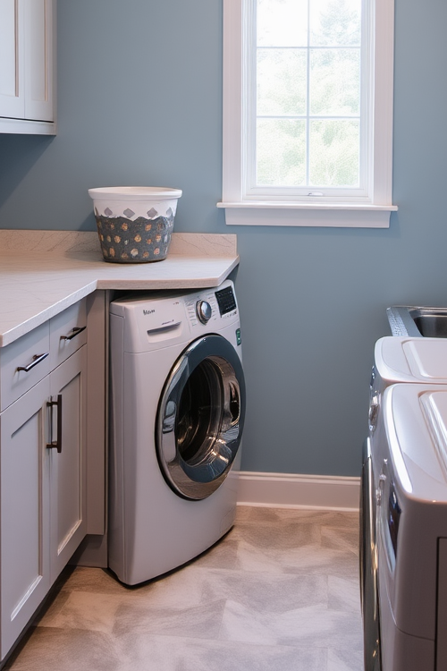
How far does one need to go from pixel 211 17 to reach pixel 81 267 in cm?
102

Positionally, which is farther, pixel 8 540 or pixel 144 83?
pixel 144 83

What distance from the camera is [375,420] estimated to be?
5.81ft

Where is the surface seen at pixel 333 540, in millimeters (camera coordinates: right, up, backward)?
(369, -671, -3078)

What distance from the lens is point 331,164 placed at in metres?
3.21

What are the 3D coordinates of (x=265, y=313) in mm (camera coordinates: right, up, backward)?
(154, 83, -3241)

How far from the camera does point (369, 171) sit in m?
3.16

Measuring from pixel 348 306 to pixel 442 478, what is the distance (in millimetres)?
2044

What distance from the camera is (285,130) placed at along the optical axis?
3.21 metres

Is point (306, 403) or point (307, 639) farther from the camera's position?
point (306, 403)

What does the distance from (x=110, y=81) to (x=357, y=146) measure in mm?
931

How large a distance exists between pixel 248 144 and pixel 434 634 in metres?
2.34

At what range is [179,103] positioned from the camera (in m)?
3.16

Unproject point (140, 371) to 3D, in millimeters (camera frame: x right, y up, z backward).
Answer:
(-237, -99, -2619)

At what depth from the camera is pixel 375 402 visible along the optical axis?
1.78 m

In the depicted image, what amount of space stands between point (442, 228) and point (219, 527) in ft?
4.16

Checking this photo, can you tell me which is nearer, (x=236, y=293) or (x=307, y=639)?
(x=307, y=639)

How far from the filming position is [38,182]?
327 centimetres

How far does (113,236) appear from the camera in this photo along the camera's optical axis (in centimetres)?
293

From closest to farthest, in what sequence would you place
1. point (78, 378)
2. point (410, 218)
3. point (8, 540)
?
point (8, 540) → point (78, 378) → point (410, 218)

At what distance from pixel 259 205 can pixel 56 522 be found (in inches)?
50.5

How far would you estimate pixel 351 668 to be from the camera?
2387 millimetres

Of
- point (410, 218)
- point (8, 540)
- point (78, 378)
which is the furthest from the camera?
point (410, 218)
